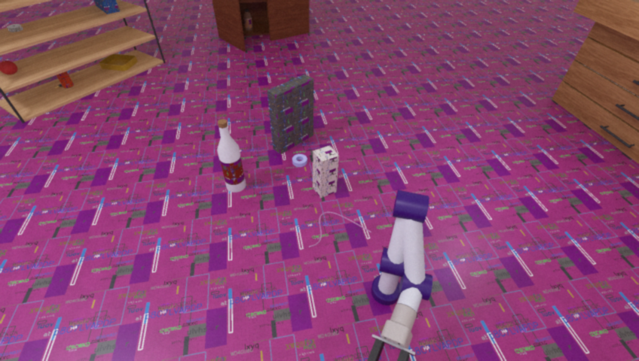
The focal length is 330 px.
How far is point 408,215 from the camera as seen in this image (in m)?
0.755

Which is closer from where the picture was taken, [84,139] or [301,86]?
[301,86]

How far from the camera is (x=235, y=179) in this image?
1.244 meters

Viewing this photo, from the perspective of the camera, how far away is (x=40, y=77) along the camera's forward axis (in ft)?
5.190

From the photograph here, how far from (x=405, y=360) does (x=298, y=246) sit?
494 millimetres

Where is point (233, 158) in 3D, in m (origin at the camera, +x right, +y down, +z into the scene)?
(-0.304, -0.079, 1.179)

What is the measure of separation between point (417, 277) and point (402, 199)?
21.6cm

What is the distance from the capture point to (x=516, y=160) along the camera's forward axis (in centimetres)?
145.8

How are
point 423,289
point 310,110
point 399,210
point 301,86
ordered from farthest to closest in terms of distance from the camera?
1. point 310,110
2. point 301,86
3. point 423,289
4. point 399,210

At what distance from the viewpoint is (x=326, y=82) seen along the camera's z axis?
6.363 feet

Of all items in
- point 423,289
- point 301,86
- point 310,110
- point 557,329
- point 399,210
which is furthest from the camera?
point 310,110

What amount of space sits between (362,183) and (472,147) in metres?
0.581

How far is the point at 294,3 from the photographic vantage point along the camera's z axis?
2.280 meters

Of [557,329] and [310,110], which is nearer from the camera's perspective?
[557,329]

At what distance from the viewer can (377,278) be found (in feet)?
3.266

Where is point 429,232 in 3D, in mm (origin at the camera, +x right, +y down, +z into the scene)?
(385, 184, 1166)

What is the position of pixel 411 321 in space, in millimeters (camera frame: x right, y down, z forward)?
(220, 336, 790)

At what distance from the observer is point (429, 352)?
881 millimetres

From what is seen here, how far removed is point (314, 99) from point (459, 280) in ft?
3.820

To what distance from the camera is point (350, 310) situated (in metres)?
0.958

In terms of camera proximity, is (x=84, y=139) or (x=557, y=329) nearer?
(x=557, y=329)

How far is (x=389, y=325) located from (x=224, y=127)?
780mm

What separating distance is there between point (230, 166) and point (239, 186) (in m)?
0.107
